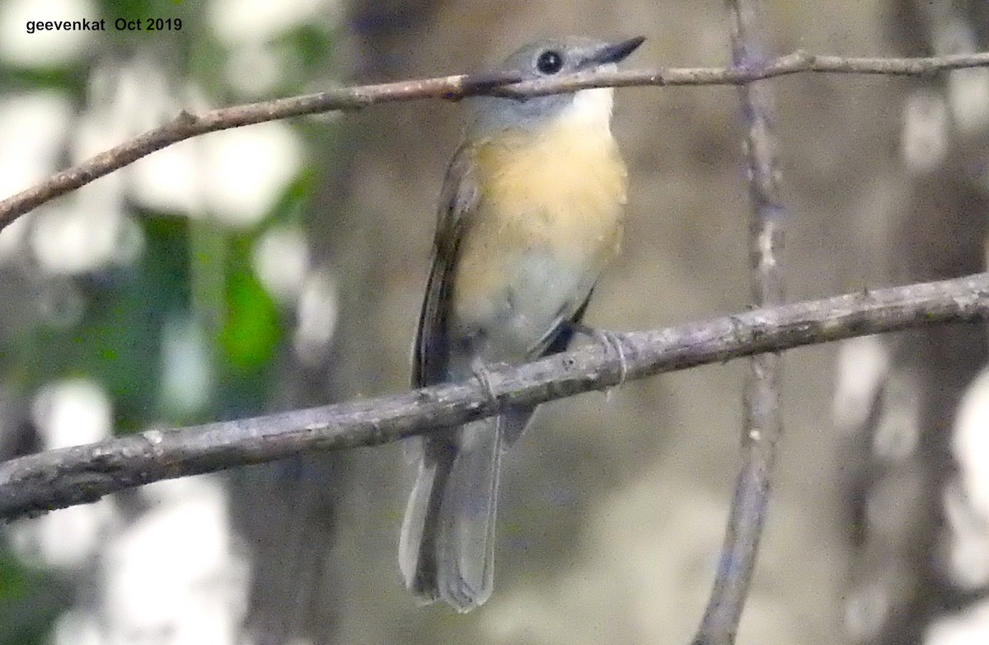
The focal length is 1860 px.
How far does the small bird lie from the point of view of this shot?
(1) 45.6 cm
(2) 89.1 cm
(1) 45.6 cm
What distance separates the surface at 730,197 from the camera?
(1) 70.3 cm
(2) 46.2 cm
(2) 46.2 cm
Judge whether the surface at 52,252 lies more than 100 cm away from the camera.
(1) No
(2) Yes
(1) No
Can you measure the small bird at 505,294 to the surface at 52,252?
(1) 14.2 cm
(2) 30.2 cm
(1) 14.2 cm
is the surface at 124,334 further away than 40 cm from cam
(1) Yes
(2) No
(1) Yes
